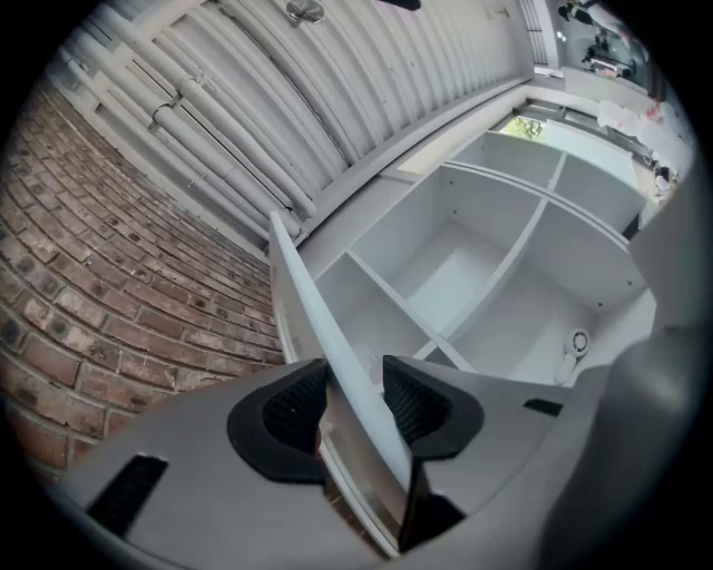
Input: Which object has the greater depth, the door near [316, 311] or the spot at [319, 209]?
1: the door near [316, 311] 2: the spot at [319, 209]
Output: 2
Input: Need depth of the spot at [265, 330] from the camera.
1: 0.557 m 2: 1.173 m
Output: 1
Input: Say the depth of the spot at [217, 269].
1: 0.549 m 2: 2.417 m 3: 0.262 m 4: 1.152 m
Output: 1
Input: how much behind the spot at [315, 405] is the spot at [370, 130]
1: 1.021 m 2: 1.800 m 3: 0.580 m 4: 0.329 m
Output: 1
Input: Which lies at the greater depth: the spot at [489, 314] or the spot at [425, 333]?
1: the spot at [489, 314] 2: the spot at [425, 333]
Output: 1
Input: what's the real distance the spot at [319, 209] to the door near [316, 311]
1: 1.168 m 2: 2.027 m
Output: 1
